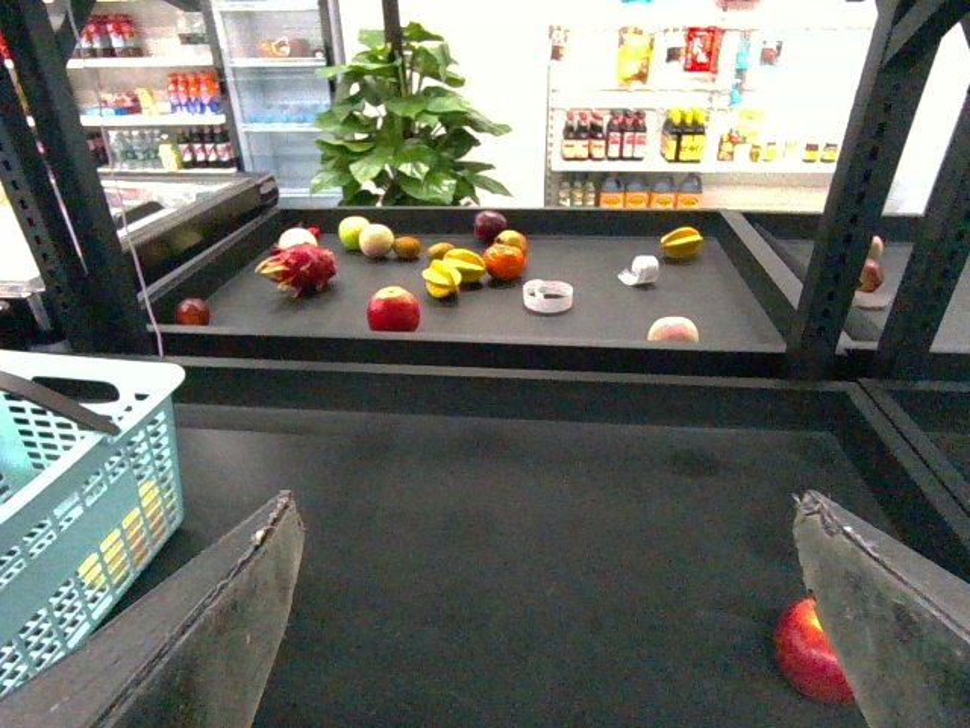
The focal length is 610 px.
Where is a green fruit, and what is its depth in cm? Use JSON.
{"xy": [355, 223], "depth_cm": 147.9}
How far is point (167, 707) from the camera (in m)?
0.07
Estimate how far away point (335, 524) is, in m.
0.70
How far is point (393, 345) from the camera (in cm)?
91.3
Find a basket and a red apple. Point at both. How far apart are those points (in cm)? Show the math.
Basket: pixel (88, 499), depth: about 53.2 cm
Red apple: pixel (391, 310), depth: about 107.1 cm
Difference across the image: about 29.1 cm
Depth difference = 107.1 - 53.2 = 53.9 cm
Distance = sqrt(difference across the image^2 + depth difference^2) = sqrt(29.1^2 + 53.9^2) = 61.3 cm
